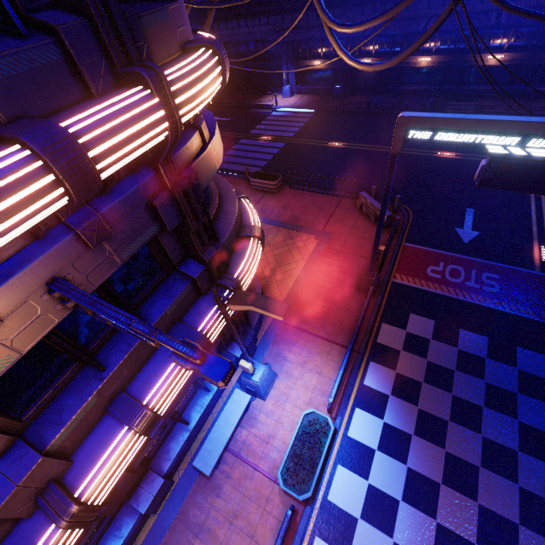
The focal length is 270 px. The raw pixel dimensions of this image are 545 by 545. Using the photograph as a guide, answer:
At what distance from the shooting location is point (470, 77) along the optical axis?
77.5 ft

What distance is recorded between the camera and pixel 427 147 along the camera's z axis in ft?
65.3

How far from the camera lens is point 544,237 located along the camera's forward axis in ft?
43.1

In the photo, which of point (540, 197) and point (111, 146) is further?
point (540, 197)

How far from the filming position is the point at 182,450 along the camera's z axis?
8766 mm

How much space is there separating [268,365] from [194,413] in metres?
3.07

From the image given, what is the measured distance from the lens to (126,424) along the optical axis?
5.34m

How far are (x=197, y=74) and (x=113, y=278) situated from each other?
4163mm

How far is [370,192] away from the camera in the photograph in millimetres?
17375

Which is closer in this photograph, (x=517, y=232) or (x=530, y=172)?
(x=530, y=172)

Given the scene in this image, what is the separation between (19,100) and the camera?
10.5 feet

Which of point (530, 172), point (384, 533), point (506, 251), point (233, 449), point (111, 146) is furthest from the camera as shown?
point (506, 251)

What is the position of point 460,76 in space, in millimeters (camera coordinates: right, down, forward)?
(16365, -17107, 23750)

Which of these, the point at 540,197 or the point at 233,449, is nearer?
the point at 233,449

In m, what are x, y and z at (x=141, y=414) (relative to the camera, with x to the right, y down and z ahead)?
(-2.61, 2.83, 5.45)

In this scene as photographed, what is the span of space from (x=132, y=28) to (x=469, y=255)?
48.8 ft

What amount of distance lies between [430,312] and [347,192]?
31.3 feet

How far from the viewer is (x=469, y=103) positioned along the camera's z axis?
21531 mm

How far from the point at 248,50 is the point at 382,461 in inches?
1475

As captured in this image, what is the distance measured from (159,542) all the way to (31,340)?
7.61 meters

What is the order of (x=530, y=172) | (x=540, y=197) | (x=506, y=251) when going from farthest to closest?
1. (x=540, y=197)
2. (x=506, y=251)
3. (x=530, y=172)

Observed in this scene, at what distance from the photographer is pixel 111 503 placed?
20.7 ft

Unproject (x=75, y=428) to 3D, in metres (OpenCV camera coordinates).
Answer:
(-3.68, 2.92, 5.09)
